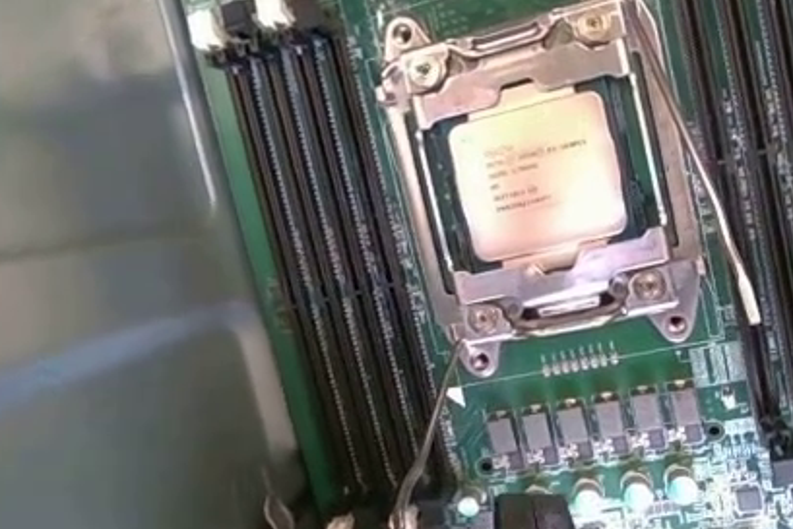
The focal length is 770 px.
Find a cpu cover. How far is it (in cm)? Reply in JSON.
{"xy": [516, 41], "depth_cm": 19.8}
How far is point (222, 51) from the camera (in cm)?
20.5
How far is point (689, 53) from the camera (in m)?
0.194
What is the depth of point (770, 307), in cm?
20.0
